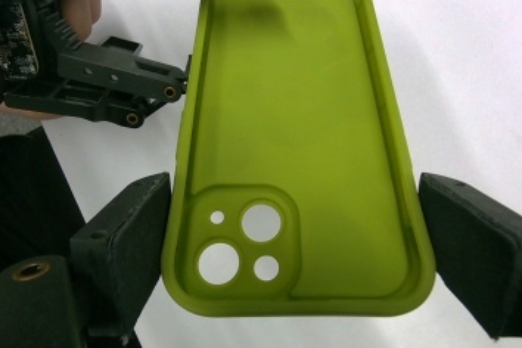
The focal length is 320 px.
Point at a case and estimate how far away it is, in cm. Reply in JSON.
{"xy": [292, 142], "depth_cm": 9.8}
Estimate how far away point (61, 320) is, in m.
0.047
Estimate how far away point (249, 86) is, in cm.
11.0
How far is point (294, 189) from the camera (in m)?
0.092
